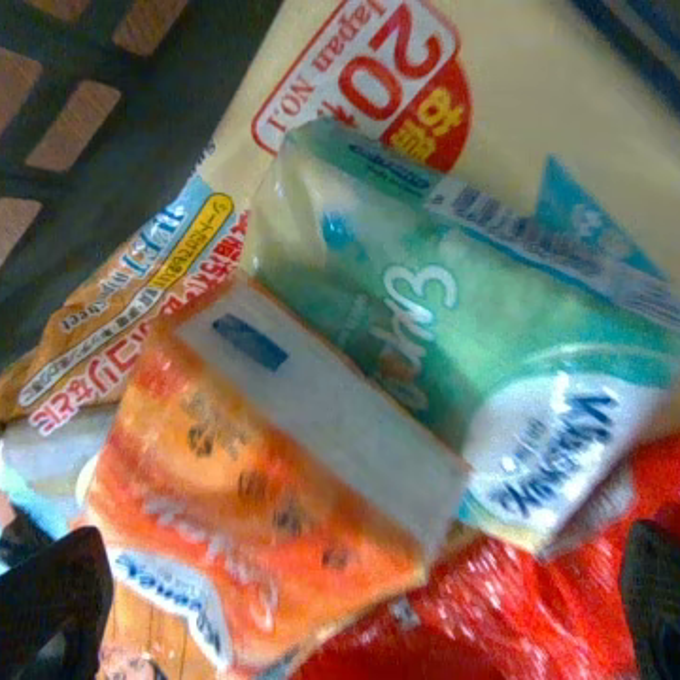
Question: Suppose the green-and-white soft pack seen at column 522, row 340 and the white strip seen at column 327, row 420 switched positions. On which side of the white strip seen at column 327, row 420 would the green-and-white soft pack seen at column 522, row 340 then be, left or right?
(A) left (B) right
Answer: A

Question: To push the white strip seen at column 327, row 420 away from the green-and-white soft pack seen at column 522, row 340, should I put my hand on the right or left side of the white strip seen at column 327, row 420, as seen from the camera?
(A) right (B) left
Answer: A

